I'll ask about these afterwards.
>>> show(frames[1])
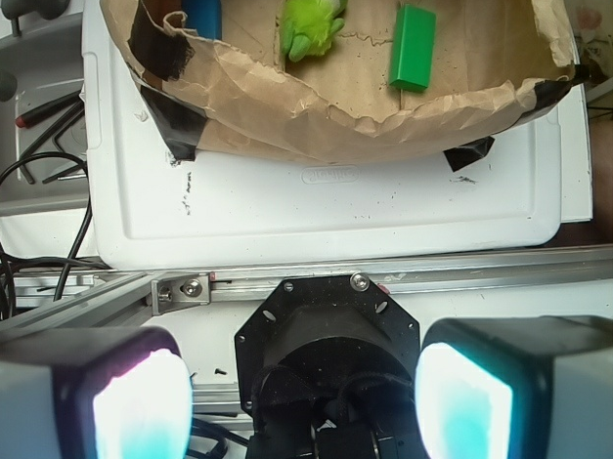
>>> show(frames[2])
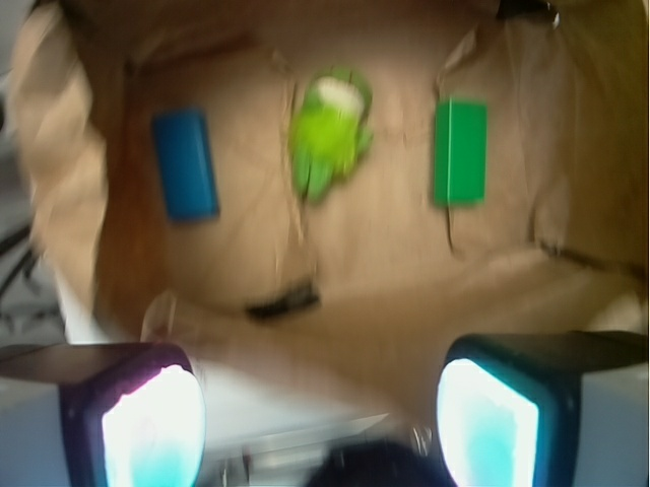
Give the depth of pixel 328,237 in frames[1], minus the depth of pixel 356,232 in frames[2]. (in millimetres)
62
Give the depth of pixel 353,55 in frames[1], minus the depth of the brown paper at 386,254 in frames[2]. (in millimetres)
58
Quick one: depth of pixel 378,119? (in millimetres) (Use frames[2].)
206
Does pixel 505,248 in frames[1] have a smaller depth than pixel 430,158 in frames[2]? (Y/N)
N
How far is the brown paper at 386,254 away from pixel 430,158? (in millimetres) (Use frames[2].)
67
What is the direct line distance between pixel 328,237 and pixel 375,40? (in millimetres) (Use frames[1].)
172
